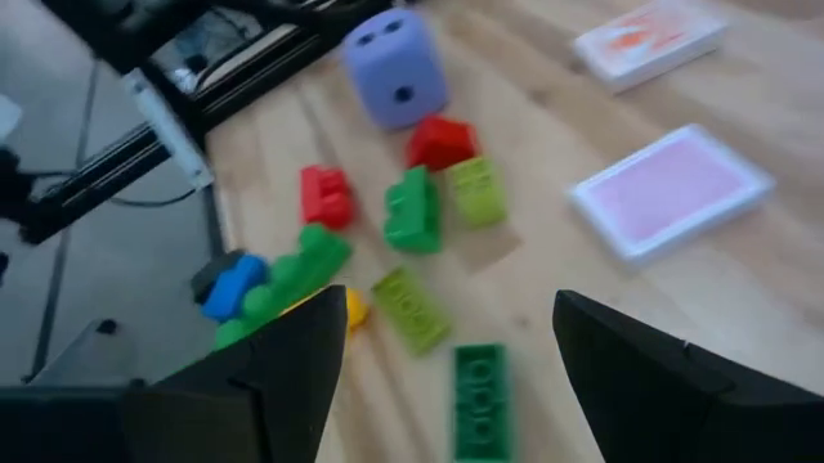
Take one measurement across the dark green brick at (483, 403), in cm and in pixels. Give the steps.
True span ≈ 3.1 cm
Edge pixels: (455, 403), (510, 403)
Span in the image = 510 - 455 = 55 px
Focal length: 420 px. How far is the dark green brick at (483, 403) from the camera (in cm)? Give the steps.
Depth = focal length · true span / span in the image = 420 · 3.1 / 55 = 23.7 cm
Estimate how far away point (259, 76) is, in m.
0.558
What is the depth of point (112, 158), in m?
0.572
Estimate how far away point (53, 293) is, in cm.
205.7
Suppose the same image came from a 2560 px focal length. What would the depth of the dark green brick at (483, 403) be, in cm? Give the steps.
Depth = focal length · true span / span in the image = 2560 · 3.1 / 55 = 144.3 cm
